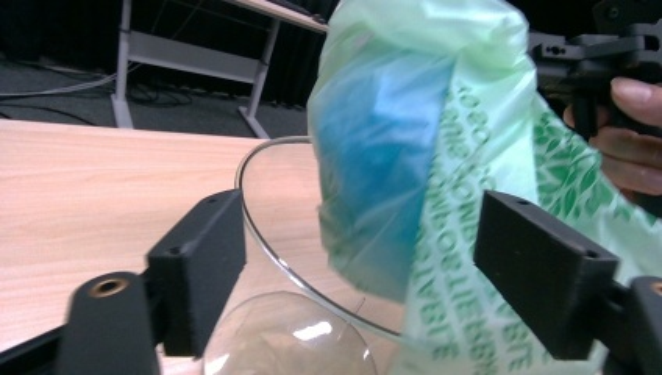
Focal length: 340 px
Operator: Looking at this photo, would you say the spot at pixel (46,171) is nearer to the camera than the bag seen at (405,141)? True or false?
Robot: false
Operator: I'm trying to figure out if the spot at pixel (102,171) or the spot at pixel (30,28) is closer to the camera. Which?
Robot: the spot at pixel (102,171)
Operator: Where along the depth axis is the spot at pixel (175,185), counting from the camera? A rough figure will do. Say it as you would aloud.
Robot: three hundred ninety millimetres
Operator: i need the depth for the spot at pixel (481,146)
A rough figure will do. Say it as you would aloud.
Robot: one hundred forty-eight millimetres
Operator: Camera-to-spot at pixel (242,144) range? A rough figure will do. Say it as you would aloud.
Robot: five hundred twenty-four millimetres
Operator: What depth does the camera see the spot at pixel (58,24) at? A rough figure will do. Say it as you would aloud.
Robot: one thousand eight hundred seventeen millimetres
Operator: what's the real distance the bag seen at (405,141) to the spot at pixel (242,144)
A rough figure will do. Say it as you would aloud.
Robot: four hundred twelve millimetres
